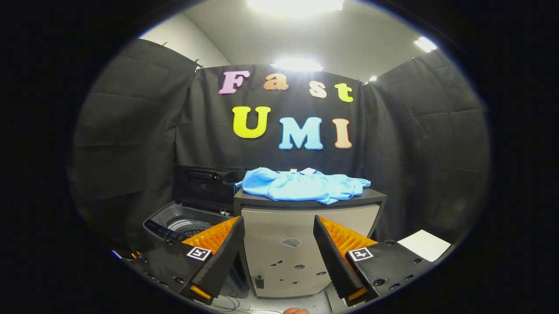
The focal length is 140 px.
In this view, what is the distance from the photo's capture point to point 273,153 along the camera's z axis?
1149mm

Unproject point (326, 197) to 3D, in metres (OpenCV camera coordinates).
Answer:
(0.092, 0.085, 0.291)

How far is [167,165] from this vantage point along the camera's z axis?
0.851 metres

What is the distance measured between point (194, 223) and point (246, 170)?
638mm

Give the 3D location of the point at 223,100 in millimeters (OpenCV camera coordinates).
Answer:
(-539, -649, 1090)

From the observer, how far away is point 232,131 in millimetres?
1121

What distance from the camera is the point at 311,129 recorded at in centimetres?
114.7

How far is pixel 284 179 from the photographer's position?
0.372 m

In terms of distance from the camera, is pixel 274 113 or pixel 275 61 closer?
pixel 274 113

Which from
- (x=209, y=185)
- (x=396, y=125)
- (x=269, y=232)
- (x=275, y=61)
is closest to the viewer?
(x=269, y=232)

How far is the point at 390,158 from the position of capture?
2.944ft

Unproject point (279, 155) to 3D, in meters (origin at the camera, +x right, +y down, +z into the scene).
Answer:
(-0.029, -0.065, 1.150)

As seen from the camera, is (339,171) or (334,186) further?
(339,171)

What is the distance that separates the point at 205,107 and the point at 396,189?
174.6cm

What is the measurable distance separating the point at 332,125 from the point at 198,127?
1.144 metres

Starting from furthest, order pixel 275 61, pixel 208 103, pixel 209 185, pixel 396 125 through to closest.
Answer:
pixel 275 61, pixel 208 103, pixel 396 125, pixel 209 185

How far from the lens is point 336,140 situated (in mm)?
1154

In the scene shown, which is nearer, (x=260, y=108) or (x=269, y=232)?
(x=269, y=232)

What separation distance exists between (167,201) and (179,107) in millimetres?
914

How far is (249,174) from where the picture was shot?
1.079ft

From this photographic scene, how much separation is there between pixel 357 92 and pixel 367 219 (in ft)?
4.678

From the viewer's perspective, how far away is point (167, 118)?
0.806 meters

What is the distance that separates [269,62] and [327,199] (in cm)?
263.8
